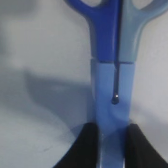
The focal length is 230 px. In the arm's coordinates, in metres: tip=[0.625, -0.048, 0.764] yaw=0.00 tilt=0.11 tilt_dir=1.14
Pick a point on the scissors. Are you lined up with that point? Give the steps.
Scissors: at (116, 45)
Spot straight below the gripper: (111, 140)
Gap right in the picture ≈ 0.001 m
Gap up in the picture ≈ 0.050 m
Picture right, in the arm's axes = (cos(yaw), sin(yaw)) = (cos(0.00), sin(0.00)) = (1.000, 0.000)
Picture up, in the arm's axes = (-sin(yaw), cos(yaw)) = (0.000, 1.000)
Move = gap right × picture right + gap up × picture up = 0.001 × (1.000, 0.000) + 0.050 × (0.000, 1.000) = (0.001, 0.050) m
Goal = tip + move = (0.625, -0.048) + (0.001, 0.050) = (0.626, 0.002) m
Distance to move = √(0.001² + 0.050²) = 0.050 m
Lined up (within 0.02 m)? 0.050 ≥ 0.02, so no
